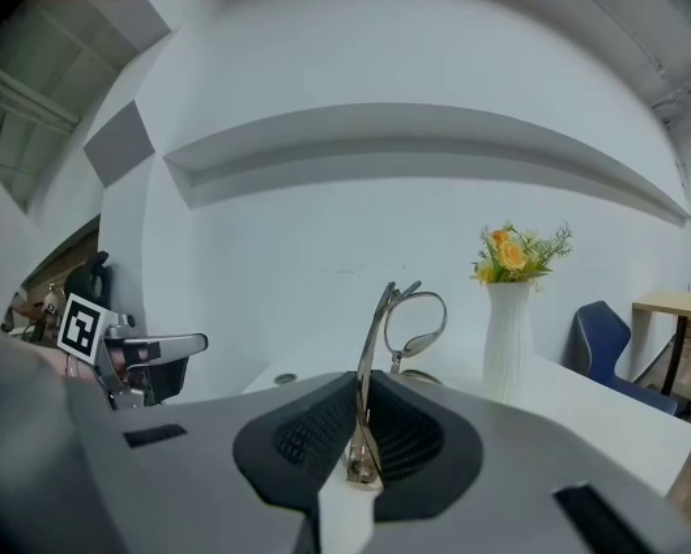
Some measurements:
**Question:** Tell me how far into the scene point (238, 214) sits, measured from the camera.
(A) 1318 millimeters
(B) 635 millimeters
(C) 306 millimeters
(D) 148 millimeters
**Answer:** B

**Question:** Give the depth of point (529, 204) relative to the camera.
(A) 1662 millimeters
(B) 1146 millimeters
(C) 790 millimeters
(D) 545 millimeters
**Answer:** D

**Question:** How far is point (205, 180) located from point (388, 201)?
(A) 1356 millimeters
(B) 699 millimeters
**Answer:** B

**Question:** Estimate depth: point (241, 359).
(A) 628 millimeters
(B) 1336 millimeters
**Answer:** A

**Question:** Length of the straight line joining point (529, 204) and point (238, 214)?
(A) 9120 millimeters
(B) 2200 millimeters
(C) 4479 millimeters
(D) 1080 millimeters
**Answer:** D

